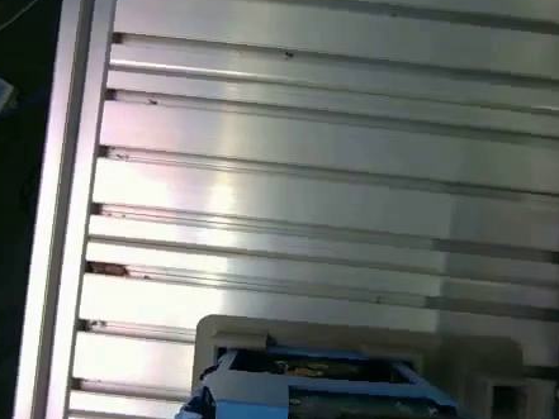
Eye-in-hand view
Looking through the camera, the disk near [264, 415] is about 177 mm away.
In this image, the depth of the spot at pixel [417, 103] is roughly 354 mm.
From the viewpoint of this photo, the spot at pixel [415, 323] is 335 mm away.
